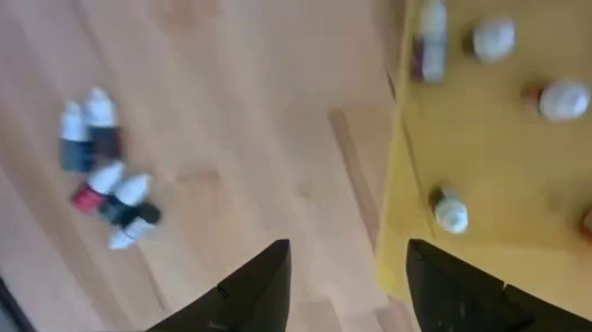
Query: Is the small bottle seen at column 95, row 189 at a distance of less than 40 cm from the tips of the gripper fingers? Reply YES or NO.
Result: YES
Query: Distance of the white cap seen at column 564, row 100 from the lens? Round it.
Result: 18 cm
Query: Is the small vial seen at column 77, row 144 found on the right side of the jaws from the camera's view? Reply YES or NO.
Result: NO
Query: How far should the hand move laterally to line up with the white cap seen at column 564, row 100? Round it.
Result: right 11 cm
Query: The small vial seen at column 77, row 144: how far in front of the fingers, along the direction the hand points? Round it.
Result: 15 cm
